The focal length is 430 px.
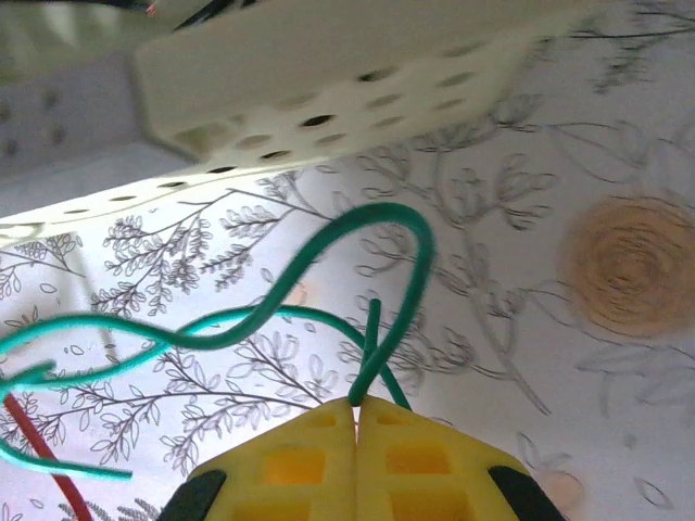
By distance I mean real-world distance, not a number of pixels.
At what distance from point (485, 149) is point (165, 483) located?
14.4 centimetres

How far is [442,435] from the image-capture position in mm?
72

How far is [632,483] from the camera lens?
114 mm

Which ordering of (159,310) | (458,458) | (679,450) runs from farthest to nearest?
(159,310) → (679,450) → (458,458)

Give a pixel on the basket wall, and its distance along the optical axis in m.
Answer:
[327, 81], 0.044 m

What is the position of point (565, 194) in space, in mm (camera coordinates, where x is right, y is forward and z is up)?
(60, 117, 18)

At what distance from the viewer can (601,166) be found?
115mm

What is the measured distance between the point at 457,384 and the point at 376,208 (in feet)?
0.184

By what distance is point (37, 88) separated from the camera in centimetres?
4.8

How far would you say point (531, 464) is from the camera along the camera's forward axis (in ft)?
0.387

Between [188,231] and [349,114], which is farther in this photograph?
[188,231]

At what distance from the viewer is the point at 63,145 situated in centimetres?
4.8

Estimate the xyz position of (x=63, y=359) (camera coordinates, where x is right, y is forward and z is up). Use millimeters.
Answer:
(-98, 143, -34)

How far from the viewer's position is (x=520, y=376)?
119 millimetres

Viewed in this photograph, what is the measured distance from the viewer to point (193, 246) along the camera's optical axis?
135 mm

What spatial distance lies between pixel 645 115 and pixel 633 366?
0.223ft

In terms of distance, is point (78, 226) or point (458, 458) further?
point (78, 226)
